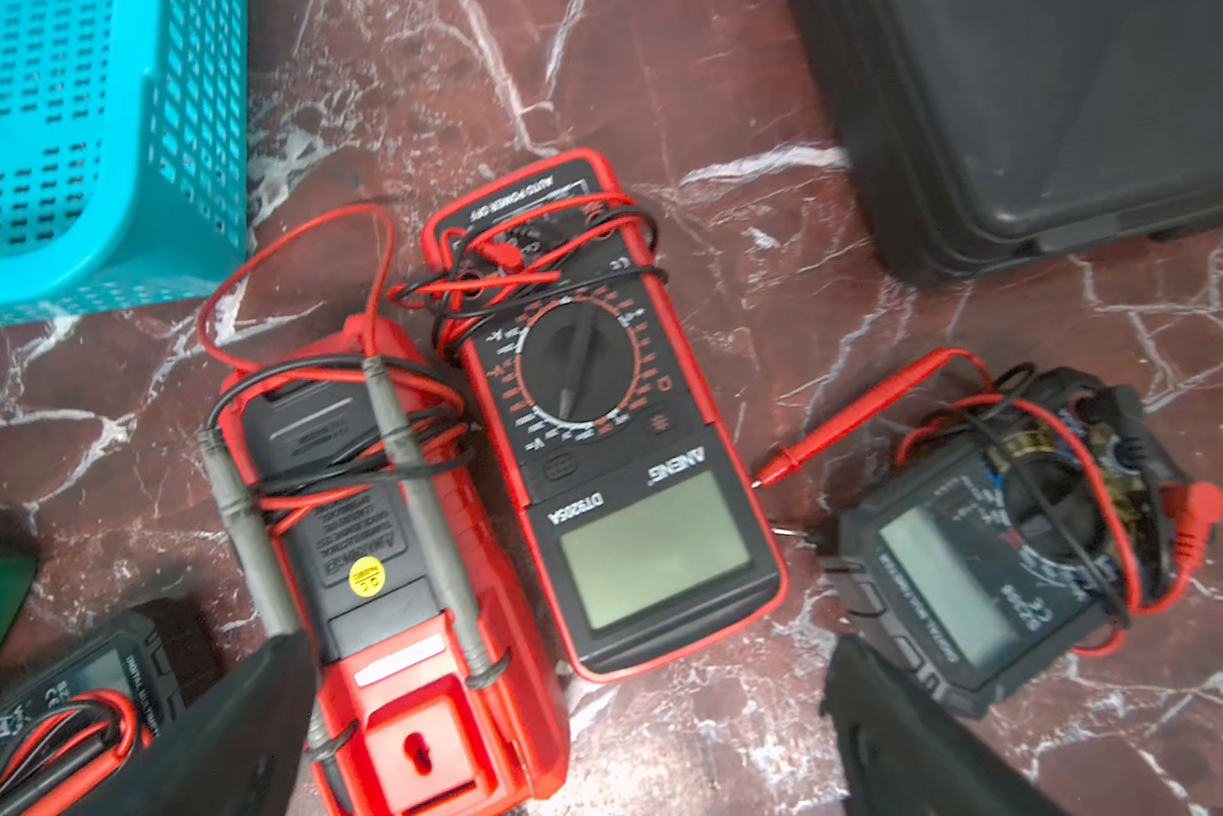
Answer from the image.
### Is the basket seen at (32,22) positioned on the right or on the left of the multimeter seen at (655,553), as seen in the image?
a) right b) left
b

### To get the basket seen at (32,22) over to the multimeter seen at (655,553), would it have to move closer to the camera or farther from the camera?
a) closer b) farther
a

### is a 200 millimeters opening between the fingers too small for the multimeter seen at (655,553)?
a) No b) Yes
a

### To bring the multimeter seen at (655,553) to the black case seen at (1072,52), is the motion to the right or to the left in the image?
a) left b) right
b

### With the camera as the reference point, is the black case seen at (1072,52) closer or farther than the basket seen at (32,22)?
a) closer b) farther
a

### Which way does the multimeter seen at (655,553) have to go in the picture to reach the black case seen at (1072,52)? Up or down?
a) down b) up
b

